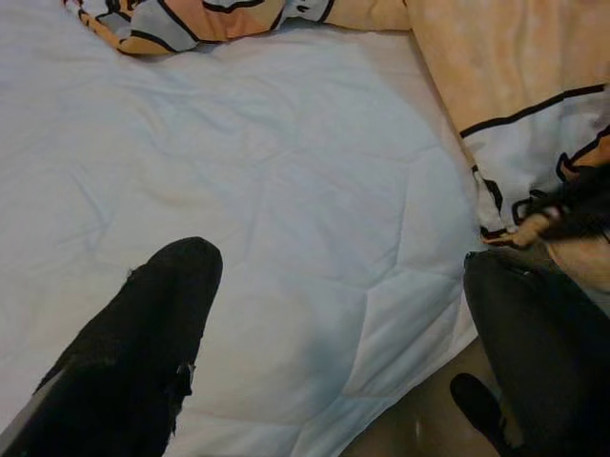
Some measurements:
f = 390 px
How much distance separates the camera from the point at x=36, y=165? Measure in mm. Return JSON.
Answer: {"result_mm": 361}
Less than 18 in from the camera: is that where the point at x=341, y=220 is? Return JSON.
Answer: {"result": true}
